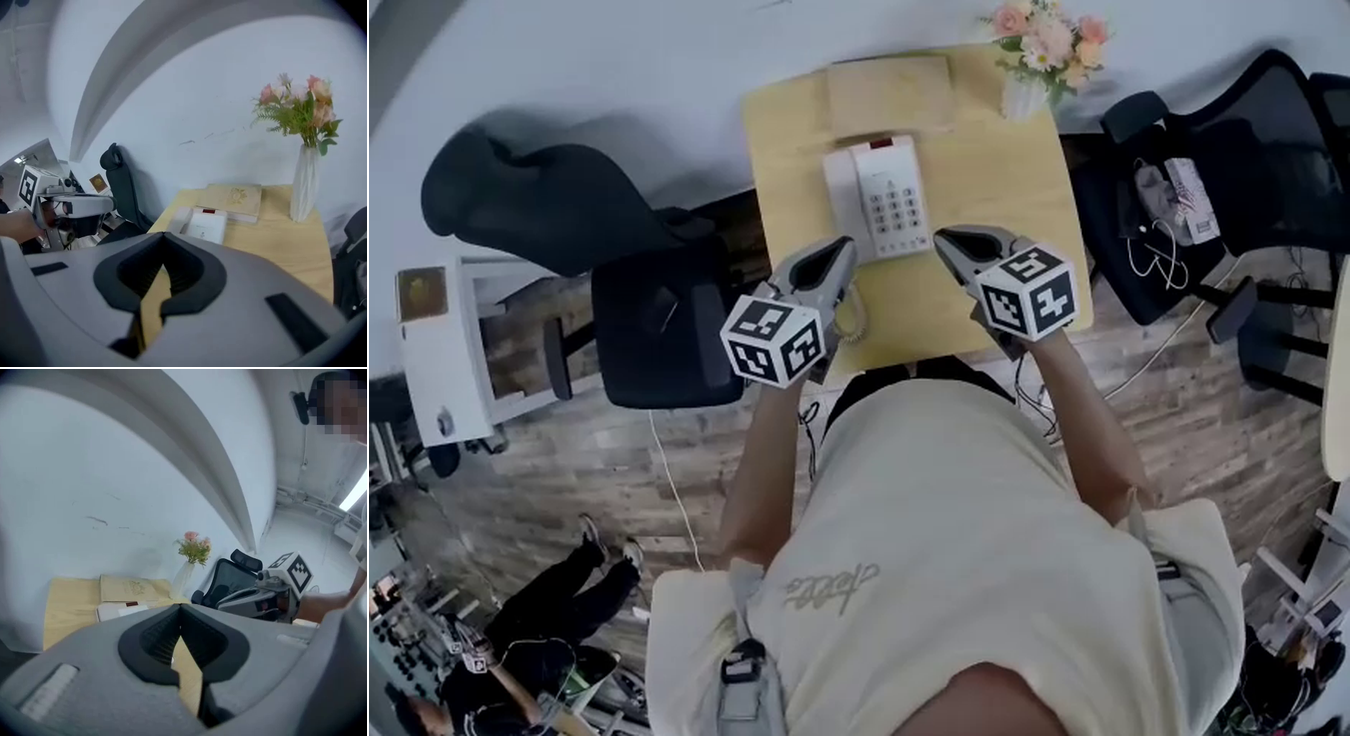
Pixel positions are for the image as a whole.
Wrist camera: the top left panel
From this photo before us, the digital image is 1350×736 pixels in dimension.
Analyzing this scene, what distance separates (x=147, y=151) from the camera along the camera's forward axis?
0.62 meters

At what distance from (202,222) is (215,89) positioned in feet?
1.48

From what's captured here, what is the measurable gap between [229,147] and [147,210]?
3.097ft

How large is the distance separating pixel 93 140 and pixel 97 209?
119.2 centimetres

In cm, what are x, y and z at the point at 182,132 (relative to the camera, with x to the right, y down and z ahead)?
(-0.1, -23.1, 46.3)

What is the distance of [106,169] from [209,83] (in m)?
0.95

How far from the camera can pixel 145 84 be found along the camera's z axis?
0.38 m

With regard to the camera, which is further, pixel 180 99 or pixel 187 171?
pixel 187 171

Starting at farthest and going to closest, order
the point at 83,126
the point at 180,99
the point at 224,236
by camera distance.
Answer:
1. the point at 83,126
2. the point at 180,99
3. the point at 224,236

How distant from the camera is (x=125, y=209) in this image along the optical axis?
2.550 feet

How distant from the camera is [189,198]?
22.01 inches

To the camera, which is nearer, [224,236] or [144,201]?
[224,236]

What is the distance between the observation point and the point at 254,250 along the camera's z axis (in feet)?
0.83

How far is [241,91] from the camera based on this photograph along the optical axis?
28.3 cm

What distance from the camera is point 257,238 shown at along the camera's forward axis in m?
0.28

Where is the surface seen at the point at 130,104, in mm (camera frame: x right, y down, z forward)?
(-279, -443, 472)

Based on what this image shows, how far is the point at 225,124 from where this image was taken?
1.223 feet

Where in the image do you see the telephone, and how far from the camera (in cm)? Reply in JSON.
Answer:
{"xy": [204, 223], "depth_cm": 31.3}
